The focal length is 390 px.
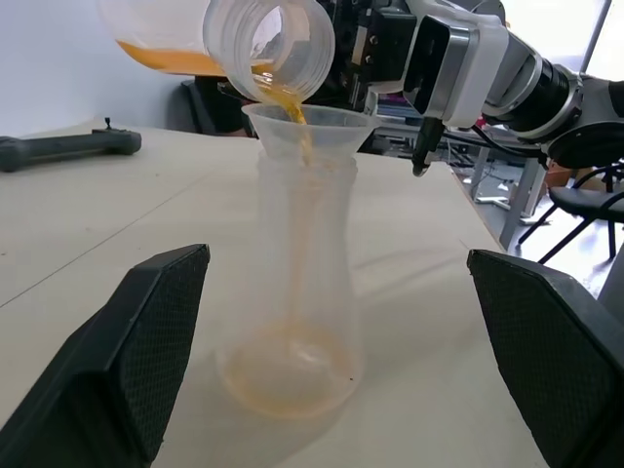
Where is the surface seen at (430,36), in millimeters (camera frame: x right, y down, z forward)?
(56, -94, 178)

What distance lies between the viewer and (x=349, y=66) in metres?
0.193

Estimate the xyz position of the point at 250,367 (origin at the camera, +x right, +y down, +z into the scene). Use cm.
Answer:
(-3.5, 7.5, 21.9)

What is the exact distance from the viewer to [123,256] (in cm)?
32.7

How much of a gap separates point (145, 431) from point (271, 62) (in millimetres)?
148

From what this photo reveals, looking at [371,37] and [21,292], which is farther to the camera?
[21,292]

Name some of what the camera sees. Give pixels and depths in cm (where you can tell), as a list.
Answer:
- clear funnel [303,130]
- thin stream [290,105]: 16.8 cm
- clear flask-shaped bottle [297,282]
- shallow orange pool [288,375]: 21.7 cm

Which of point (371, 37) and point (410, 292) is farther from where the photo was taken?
point (410, 292)

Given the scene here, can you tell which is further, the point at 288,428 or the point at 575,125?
the point at 575,125

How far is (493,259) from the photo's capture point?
0.090 metres

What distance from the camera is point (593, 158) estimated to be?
31.7 centimetres

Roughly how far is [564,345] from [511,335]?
1.6 cm

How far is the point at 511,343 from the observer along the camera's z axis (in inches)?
3.16

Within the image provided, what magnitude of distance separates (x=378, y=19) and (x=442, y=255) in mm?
255

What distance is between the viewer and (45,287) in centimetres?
27.5

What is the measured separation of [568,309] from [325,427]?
154 mm

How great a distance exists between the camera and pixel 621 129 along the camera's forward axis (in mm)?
295

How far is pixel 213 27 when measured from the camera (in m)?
0.147
